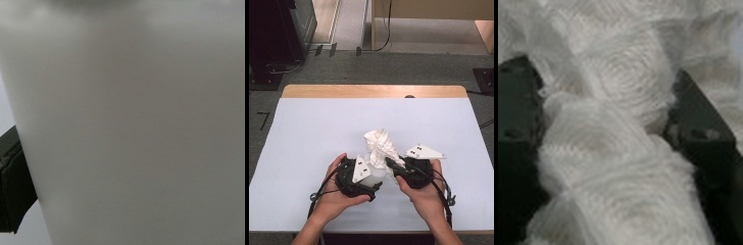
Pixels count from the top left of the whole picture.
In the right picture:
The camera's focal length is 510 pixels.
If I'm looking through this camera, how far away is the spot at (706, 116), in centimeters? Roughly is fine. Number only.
9
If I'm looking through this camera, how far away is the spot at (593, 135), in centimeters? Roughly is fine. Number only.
8
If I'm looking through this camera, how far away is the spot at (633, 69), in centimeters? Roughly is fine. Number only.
9
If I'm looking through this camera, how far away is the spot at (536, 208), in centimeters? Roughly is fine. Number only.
8
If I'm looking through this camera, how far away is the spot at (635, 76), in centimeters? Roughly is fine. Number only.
9
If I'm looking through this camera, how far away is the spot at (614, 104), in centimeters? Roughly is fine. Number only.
8
